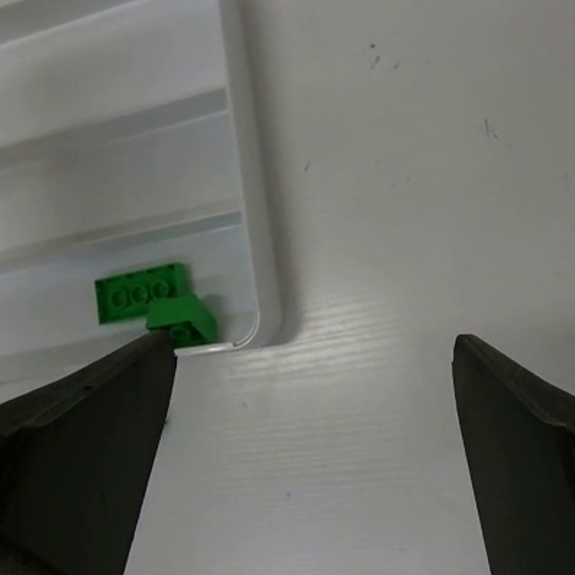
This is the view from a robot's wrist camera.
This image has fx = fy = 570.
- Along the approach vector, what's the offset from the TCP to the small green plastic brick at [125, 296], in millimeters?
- About 149 millimeters.
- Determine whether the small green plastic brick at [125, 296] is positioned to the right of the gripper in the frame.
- no
